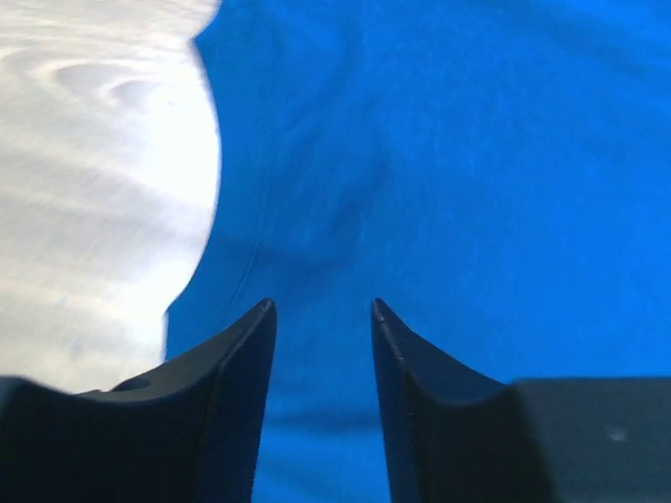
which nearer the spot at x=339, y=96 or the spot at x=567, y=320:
The spot at x=339, y=96
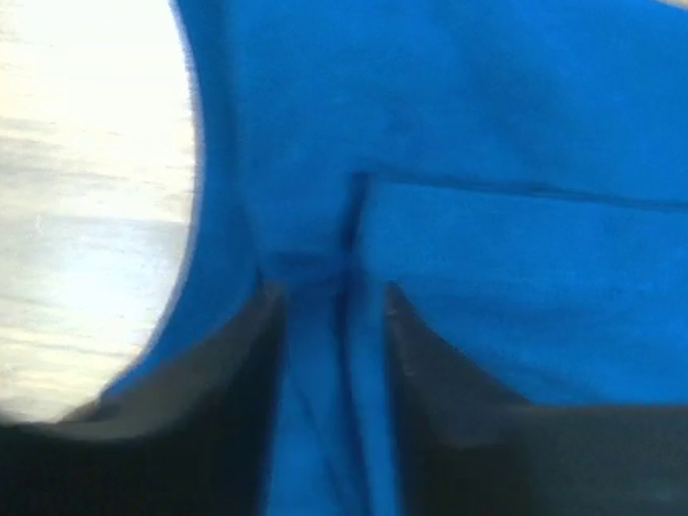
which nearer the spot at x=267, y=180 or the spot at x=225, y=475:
The spot at x=225, y=475
